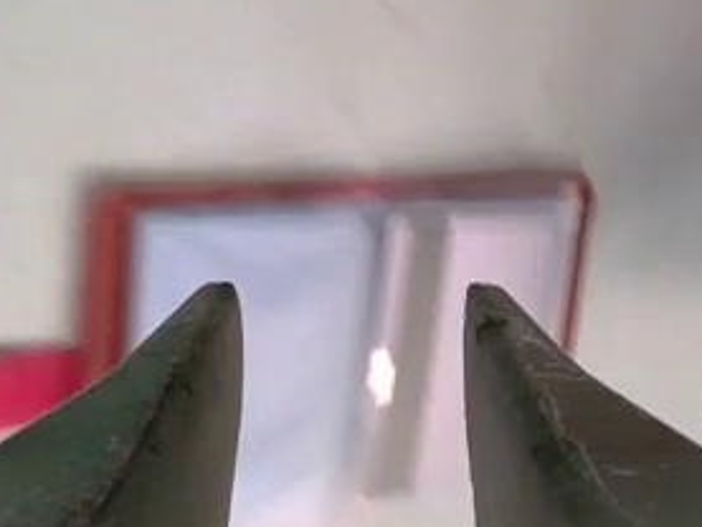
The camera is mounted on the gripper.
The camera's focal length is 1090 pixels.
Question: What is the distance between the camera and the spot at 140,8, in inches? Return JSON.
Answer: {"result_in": 10.2}

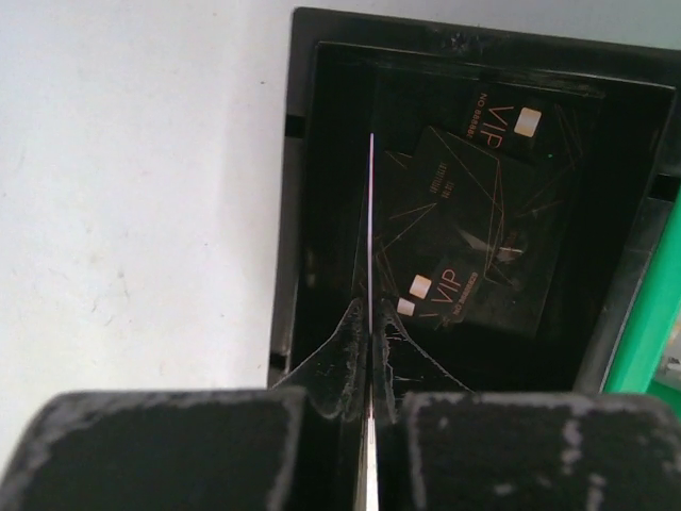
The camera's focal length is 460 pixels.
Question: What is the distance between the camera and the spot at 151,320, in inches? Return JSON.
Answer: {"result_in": 11.9}

